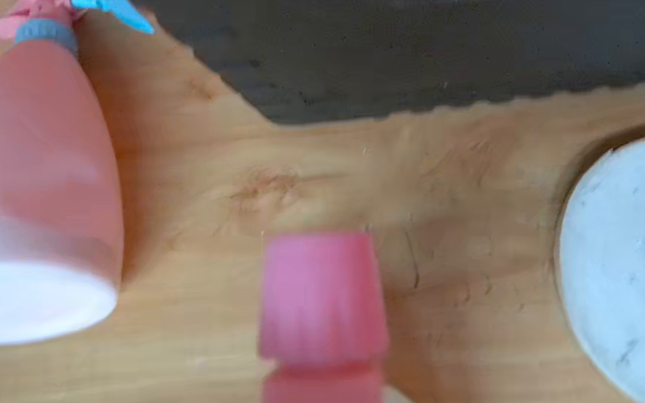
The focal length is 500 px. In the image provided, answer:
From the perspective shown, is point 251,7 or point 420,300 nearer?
point 251,7

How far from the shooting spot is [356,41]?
5.98 inches

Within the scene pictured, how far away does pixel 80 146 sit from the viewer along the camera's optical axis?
9.12 inches

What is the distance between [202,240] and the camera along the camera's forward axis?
0.889 feet

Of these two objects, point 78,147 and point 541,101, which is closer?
point 78,147

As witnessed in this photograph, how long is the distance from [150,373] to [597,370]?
0.714 ft

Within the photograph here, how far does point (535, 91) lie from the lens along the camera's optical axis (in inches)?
9.45

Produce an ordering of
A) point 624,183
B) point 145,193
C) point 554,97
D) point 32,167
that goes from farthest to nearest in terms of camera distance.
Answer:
point 145,193
point 554,97
point 624,183
point 32,167

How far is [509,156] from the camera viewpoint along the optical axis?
0.254 m

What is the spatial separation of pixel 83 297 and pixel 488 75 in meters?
0.194

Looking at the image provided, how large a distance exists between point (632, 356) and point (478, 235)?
0.084 meters

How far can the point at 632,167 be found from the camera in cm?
23.3

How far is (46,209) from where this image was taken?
8.10 inches

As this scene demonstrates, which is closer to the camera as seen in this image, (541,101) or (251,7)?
(251,7)

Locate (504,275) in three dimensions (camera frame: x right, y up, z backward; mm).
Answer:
(92, -34, -244)

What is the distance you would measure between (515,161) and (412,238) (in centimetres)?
6.6

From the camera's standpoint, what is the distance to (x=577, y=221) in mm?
233

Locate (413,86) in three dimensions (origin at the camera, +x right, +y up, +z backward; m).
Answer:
(0.040, 0.047, -0.210)

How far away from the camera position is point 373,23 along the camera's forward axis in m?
0.139

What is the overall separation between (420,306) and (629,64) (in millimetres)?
141

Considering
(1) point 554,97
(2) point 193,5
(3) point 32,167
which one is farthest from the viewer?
(1) point 554,97

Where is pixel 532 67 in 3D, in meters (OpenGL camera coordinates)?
(0.088, 0.052, -0.198)

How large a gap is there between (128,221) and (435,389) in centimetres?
18.1
